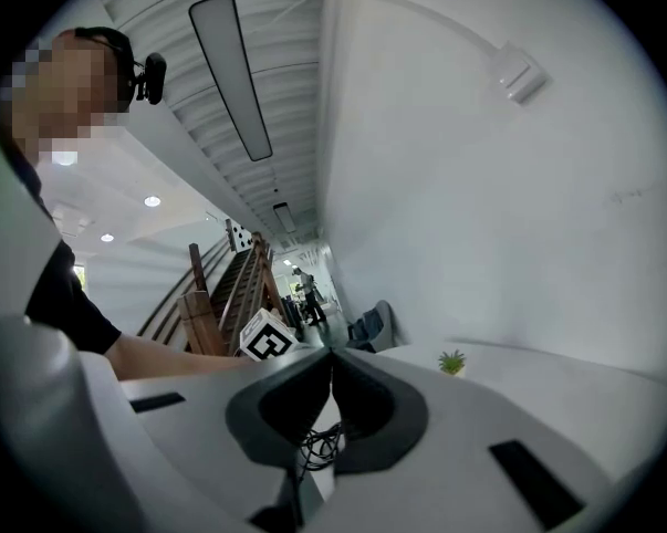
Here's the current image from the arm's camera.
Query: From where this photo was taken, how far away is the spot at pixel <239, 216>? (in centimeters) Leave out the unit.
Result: 235.8
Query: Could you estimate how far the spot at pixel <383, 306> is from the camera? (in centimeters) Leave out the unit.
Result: 128.1
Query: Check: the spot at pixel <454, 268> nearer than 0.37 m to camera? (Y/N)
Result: N
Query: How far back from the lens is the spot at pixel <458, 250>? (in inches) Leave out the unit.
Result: 18.6
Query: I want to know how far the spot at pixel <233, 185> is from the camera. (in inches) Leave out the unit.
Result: 74.8
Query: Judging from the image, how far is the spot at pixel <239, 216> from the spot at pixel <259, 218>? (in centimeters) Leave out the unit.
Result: 78.1
